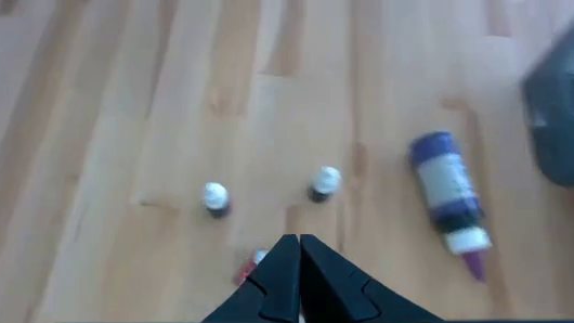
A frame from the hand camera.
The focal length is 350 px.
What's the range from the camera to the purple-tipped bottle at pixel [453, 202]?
about 267 mm
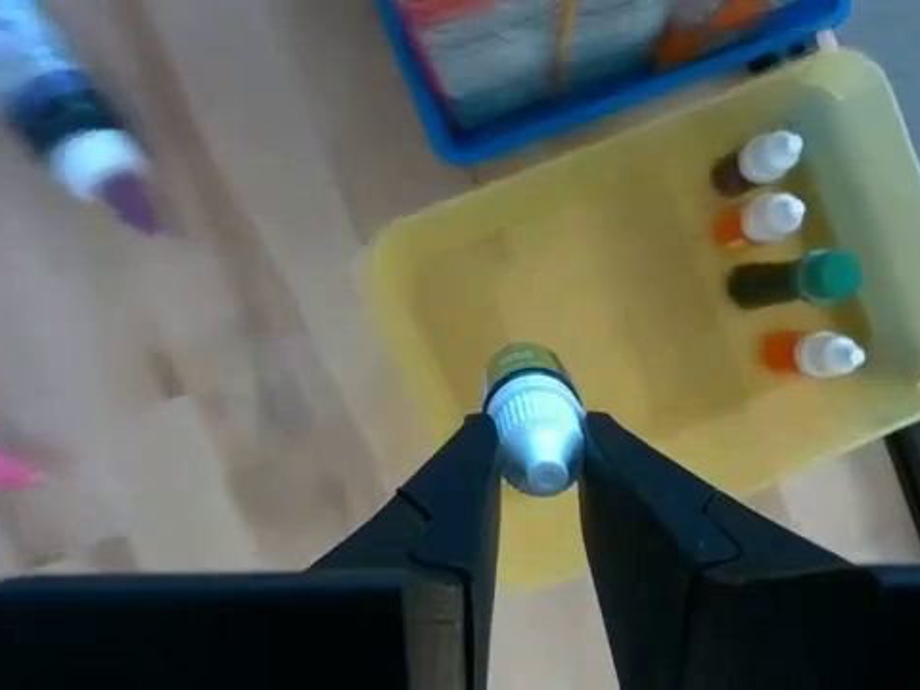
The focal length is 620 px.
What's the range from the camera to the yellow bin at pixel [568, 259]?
about 262 mm
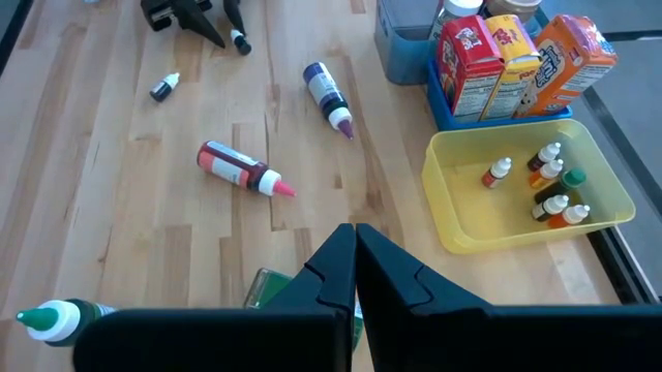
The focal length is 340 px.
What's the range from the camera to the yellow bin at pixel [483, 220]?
about 387 mm
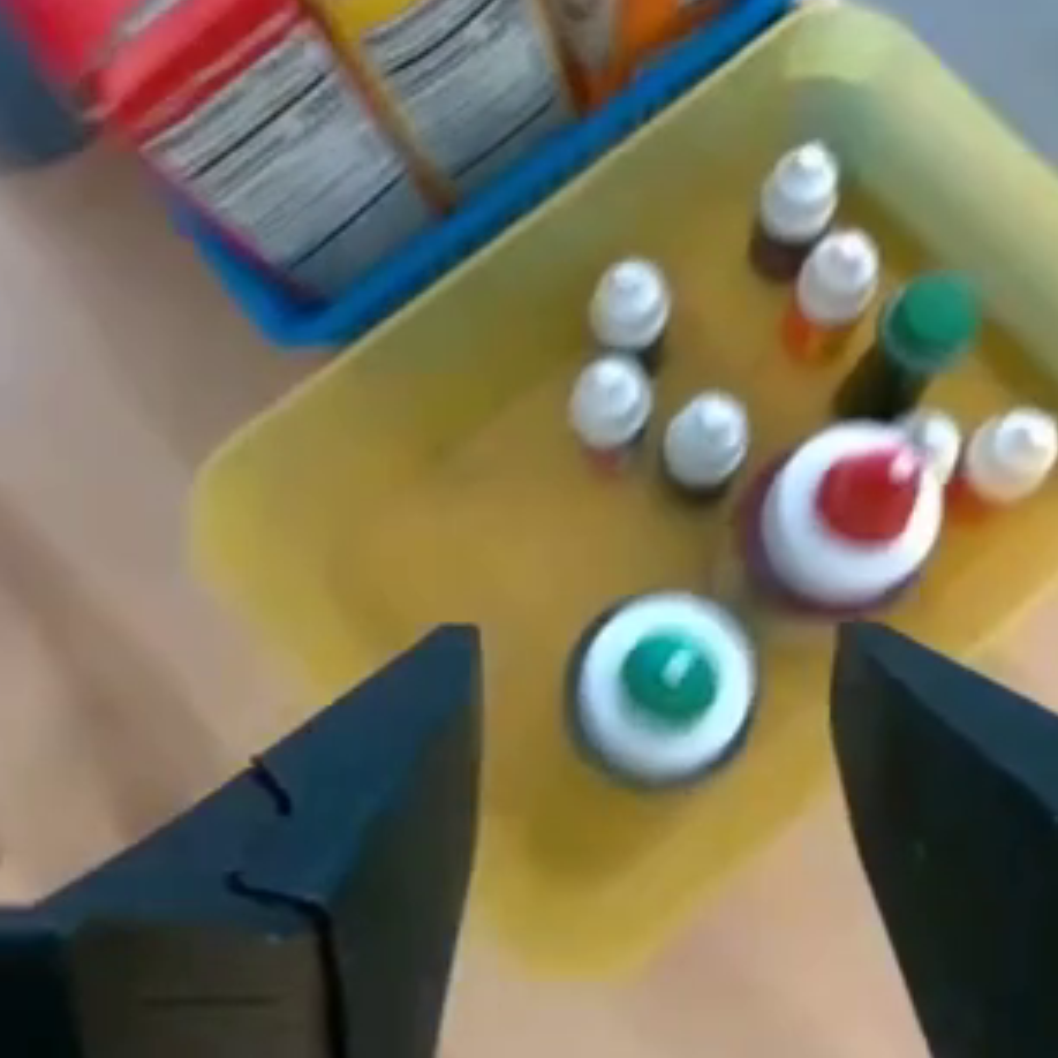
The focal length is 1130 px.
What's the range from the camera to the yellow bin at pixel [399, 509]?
about 287 mm
